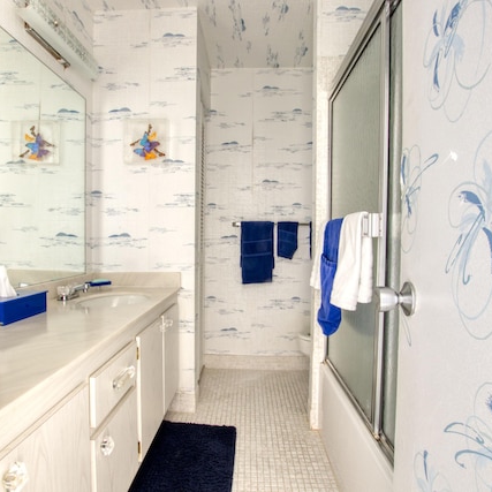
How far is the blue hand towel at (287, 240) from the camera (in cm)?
267.6
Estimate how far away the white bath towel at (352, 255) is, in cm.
107.2
